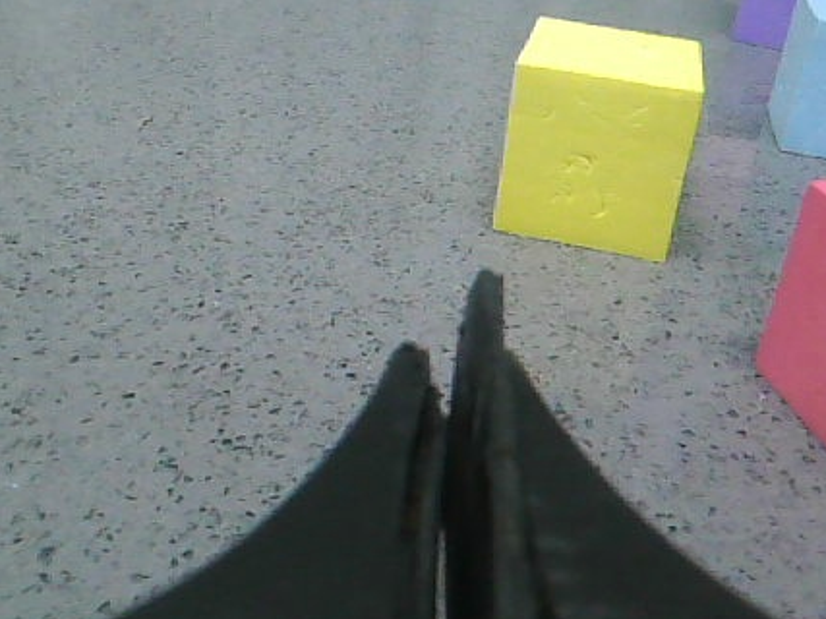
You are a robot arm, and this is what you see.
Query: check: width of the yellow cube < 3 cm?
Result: No.
